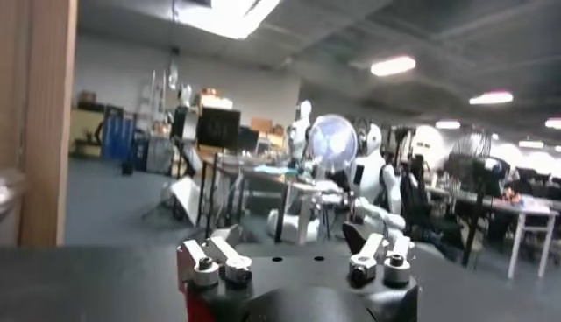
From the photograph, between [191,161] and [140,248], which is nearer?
[140,248]

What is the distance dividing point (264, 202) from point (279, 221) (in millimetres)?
1557

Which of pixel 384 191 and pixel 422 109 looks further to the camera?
pixel 422 109

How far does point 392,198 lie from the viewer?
1.92 m

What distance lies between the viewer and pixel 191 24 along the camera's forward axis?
5800mm

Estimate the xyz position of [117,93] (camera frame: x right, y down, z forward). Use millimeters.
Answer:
(-3784, -1592, 6595)

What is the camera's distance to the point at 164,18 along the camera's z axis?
5730mm

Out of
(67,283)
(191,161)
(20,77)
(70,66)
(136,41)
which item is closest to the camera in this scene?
(67,283)

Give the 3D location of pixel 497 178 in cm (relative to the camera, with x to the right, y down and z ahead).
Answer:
(186.2, 13.6, 245.4)

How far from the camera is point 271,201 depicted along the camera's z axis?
4.10 meters

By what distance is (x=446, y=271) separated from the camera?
70.9 centimetres

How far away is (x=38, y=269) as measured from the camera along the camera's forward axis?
17.73 inches

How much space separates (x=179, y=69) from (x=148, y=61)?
70.4 cm

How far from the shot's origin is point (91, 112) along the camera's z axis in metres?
6.49

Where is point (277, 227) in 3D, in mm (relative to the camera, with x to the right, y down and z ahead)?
(-32, 580, 2544)

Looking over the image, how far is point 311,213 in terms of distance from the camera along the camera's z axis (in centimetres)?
224.0

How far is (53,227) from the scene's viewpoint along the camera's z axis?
2.919ft

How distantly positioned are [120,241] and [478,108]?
7394mm

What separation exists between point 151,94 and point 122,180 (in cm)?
290.3

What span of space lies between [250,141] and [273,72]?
379.1 centimetres

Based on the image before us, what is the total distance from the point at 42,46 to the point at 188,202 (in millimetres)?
2343

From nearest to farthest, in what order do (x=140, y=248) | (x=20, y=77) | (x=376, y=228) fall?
(x=140, y=248), (x=20, y=77), (x=376, y=228)

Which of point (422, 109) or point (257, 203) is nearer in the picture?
point (257, 203)
